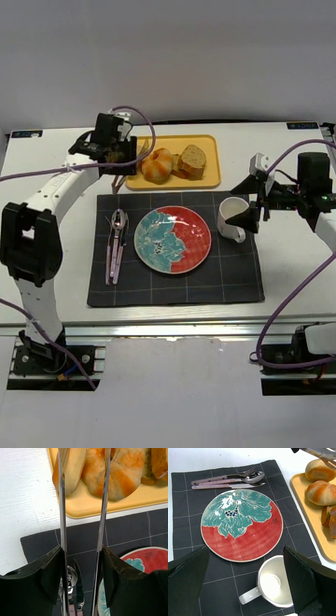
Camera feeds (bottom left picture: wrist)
Question: Which of the two, the yellow tray at pixel (93, 509) or the pale round roll at pixel (74, 469), is closer to the fingers of the gripper?
Answer: the pale round roll

Question: How far into the scene is the striped orange roll at pixel (125, 472), counting from the camera? A rough figure will do.
Answer: 8in

Question: Which way should I jog the tool to line it up with the striped orange roll at pixel (125, 472), left or right?
Answer: right

